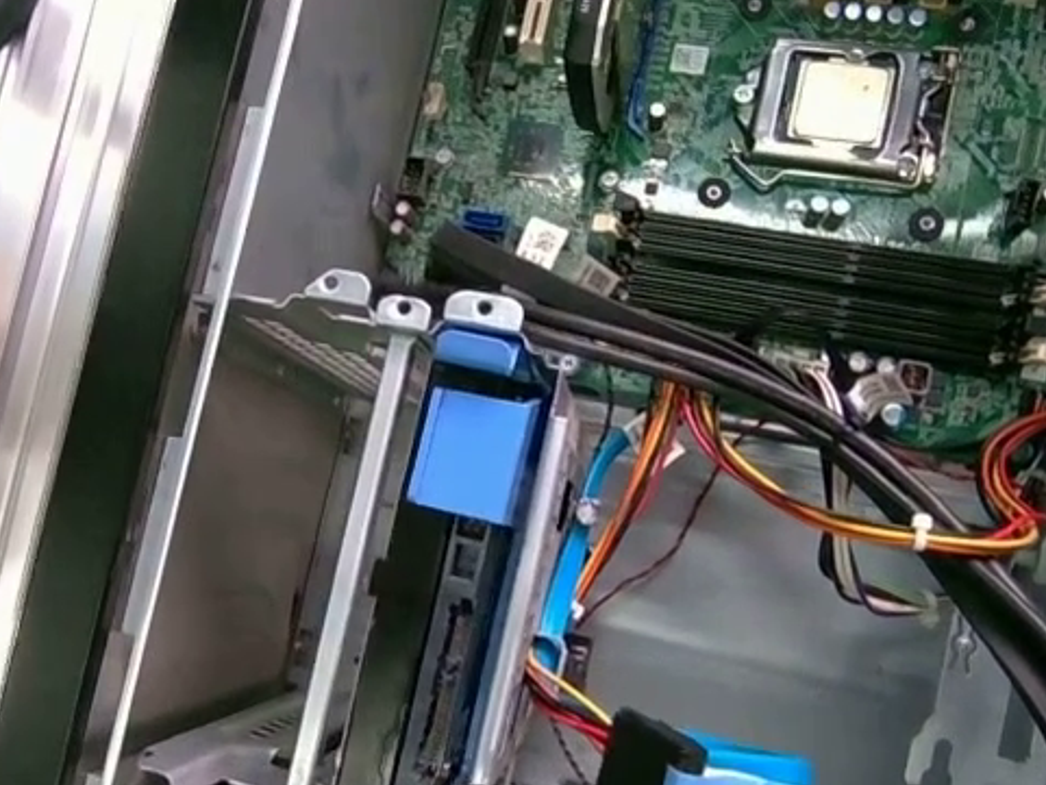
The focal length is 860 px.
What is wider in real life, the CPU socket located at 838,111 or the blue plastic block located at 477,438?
the CPU socket
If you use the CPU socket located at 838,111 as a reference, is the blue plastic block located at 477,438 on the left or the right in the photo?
left
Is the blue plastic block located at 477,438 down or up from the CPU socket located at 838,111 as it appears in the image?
down
